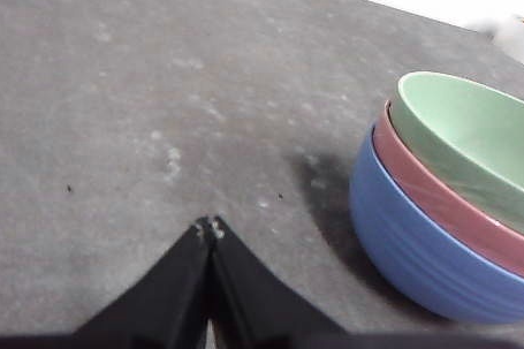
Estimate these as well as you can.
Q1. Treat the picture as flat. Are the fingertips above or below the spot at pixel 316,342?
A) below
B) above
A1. B)

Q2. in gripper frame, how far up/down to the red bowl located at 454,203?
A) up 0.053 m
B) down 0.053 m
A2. B)

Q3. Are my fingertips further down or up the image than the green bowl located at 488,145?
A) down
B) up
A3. A)

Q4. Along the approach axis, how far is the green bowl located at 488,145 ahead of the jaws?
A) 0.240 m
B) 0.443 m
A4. A)

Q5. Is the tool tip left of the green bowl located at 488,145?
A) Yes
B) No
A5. A)

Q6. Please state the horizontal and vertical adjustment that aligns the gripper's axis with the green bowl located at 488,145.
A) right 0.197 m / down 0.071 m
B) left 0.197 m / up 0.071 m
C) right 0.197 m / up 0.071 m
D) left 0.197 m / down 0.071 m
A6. A)

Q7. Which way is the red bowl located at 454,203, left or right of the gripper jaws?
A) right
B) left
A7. A)

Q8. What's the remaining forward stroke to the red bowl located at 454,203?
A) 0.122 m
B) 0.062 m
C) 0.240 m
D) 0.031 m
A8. A)

